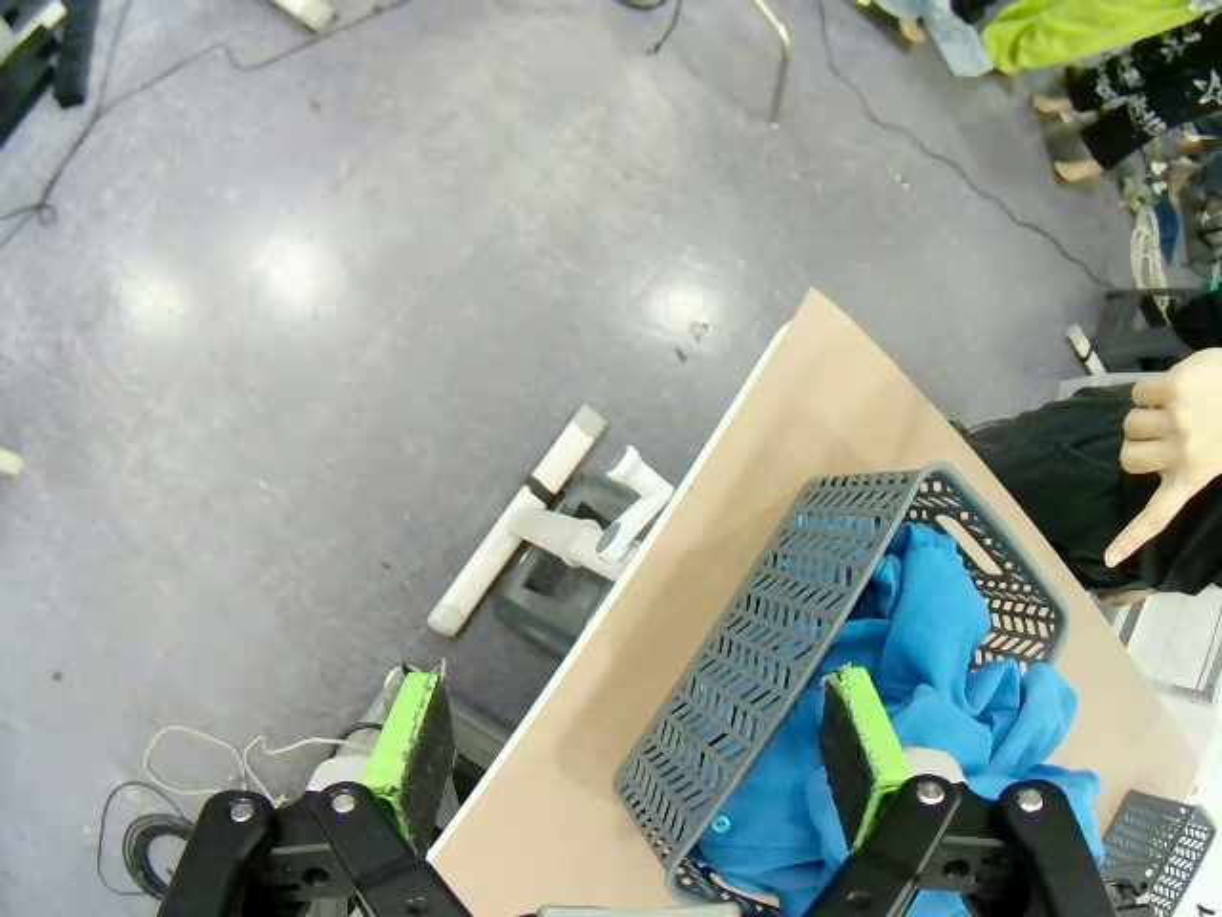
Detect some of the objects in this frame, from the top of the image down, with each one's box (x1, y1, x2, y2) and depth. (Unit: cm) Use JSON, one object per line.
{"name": "gray plastic basket", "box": [615, 464, 1065, 913], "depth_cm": 41.5}
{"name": "blue cloth garment", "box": [697, 523, 1102, 917], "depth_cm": 35.8}

